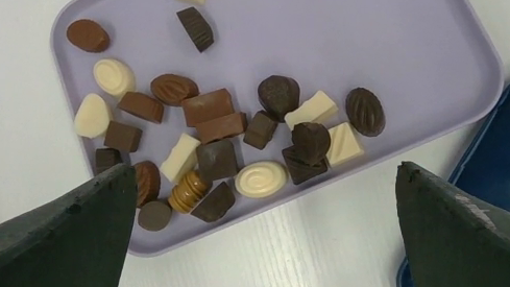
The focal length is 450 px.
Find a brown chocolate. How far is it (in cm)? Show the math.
Location: (87, 34)
Edges: (69, 26), (108, 45)
Size in pixels = sqrt((108 - 69)^2 + (45 - 26)^2) = 43 px
Actual size ≈ 3.6 cm
Depth = focal length * actual size / size in pixels = 450 * 3.6 / 43 = 37.7 cm
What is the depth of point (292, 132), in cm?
30.8
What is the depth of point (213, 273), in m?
0.33
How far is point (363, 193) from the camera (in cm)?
31.7
